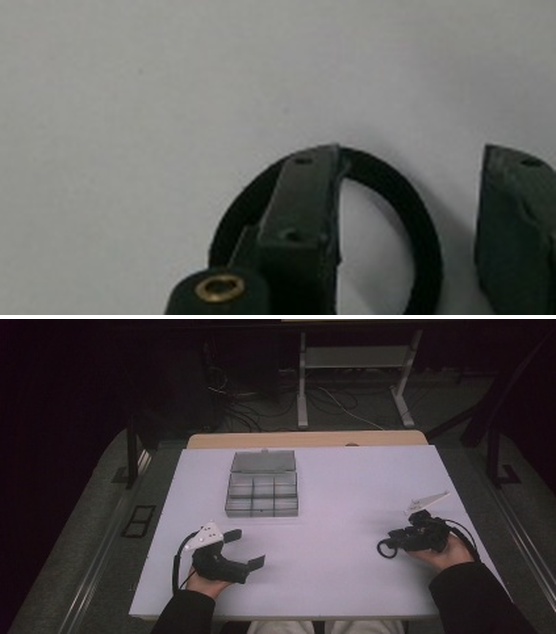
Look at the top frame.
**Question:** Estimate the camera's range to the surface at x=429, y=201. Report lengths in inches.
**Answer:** 4.6 in, roughly.

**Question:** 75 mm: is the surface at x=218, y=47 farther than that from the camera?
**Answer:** yes

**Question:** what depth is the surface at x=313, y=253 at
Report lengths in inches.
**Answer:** Looks like 2.8 in.

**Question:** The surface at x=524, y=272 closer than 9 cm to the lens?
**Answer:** yes

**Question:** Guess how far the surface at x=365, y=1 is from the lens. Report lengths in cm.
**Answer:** The surface at x=365, y=1 sits about 13.4 cm away.

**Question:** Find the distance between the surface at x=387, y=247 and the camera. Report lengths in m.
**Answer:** Somewhere near 0.116 m.

